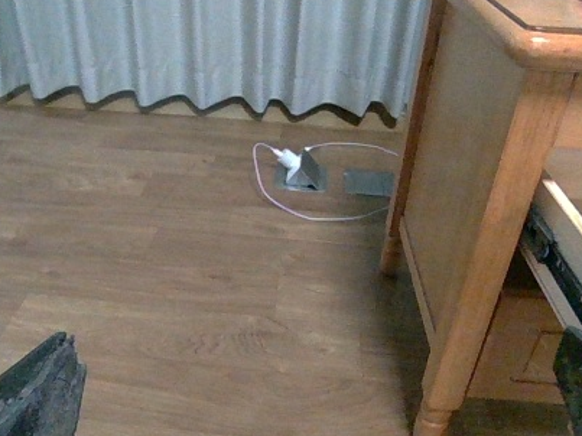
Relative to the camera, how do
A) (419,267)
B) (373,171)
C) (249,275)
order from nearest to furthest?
(419,267) → (249,275) → (373,171)

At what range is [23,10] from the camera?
144.4 centimetres

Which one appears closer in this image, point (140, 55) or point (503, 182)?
point (503, 182)

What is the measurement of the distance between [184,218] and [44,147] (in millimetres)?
477

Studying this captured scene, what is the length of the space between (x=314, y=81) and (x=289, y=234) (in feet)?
1.996

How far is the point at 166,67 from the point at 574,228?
4.286 feet

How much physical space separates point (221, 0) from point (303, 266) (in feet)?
2.610

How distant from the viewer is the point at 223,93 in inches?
63.26

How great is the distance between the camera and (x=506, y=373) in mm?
627

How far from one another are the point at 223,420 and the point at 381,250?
43.5cm

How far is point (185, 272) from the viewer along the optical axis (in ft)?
3.317

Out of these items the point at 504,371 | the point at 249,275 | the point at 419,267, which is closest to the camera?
the point at 504,371

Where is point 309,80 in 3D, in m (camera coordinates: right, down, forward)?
(0.048, -0.371, 1.576)

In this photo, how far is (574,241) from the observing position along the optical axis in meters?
0.454

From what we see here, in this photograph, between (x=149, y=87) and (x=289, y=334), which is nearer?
(x=289, y=334)

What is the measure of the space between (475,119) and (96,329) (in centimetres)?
62.9

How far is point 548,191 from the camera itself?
504mm

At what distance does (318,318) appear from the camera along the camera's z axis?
933mm

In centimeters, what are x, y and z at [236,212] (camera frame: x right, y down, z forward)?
(-11.4, -1.0, 118.7)

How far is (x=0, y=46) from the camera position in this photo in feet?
4.993

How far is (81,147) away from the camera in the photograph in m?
1.390

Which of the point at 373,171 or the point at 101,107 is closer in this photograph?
the point at 373,171

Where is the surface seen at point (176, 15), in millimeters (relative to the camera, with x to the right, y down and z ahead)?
(-296, -524, 1491)
